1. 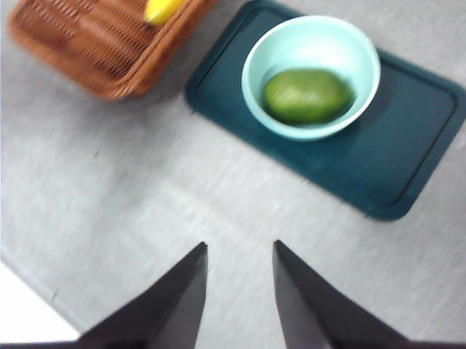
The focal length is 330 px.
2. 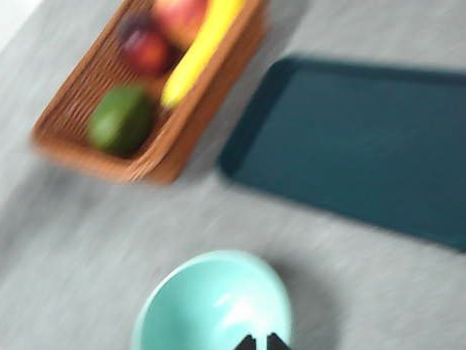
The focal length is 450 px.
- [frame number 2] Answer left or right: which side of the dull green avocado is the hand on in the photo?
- right
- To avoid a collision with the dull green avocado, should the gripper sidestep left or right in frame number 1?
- left
